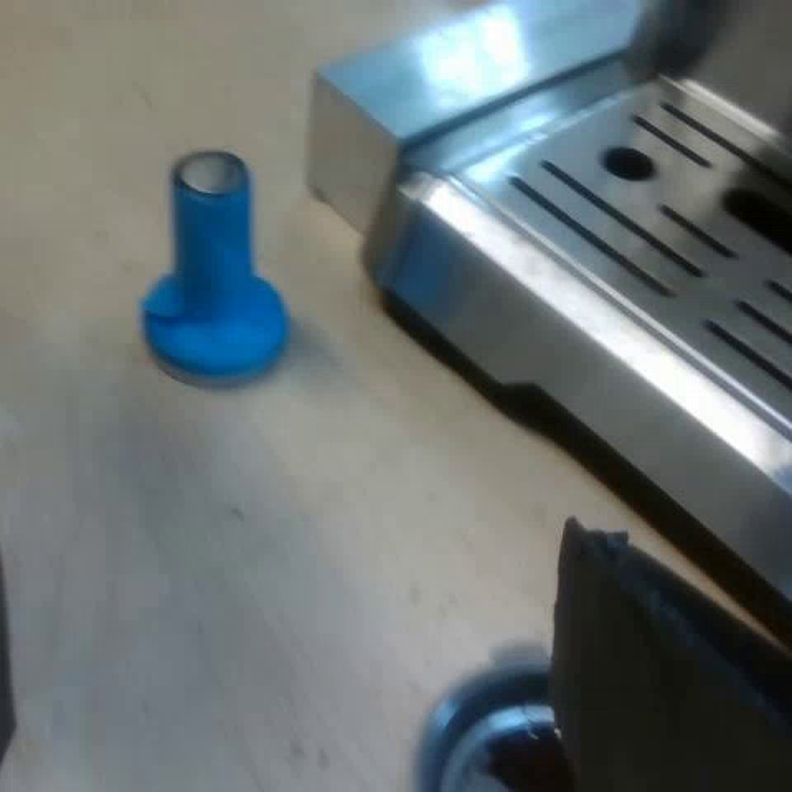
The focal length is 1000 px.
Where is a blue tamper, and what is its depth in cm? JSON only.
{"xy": [216, 281], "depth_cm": 32.0}
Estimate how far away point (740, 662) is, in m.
0.081
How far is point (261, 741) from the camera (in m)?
0.264
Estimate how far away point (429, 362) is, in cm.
35.6
